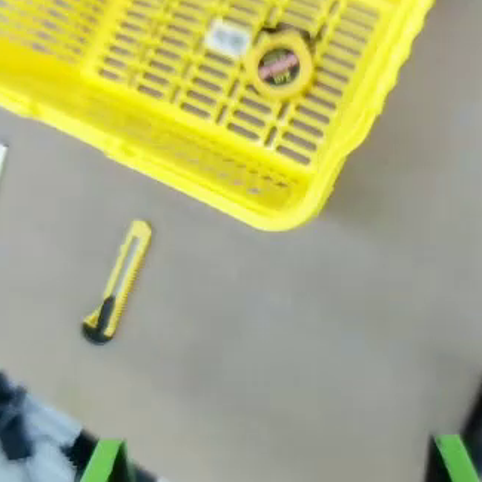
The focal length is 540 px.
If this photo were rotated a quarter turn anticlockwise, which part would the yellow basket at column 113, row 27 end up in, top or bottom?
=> bottom
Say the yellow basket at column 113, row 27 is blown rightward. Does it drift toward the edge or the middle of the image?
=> the middle
